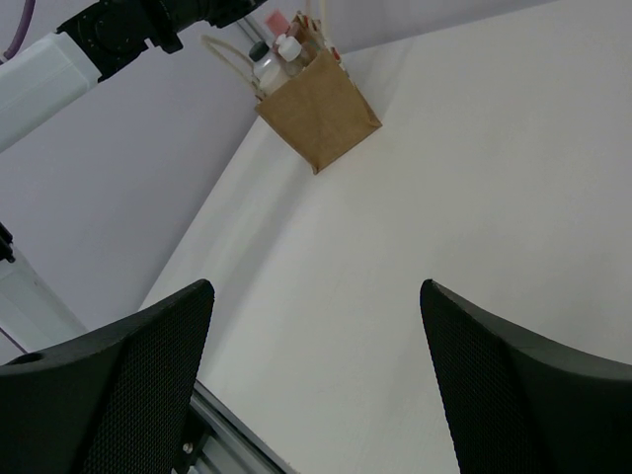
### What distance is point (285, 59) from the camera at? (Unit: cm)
~59.5 cm

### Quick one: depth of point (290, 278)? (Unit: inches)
~22.7 in

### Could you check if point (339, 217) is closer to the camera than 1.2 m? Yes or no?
yes

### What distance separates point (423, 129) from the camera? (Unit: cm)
~56.1 cm

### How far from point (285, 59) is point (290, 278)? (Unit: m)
~0.338 m

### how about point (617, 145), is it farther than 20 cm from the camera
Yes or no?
yes

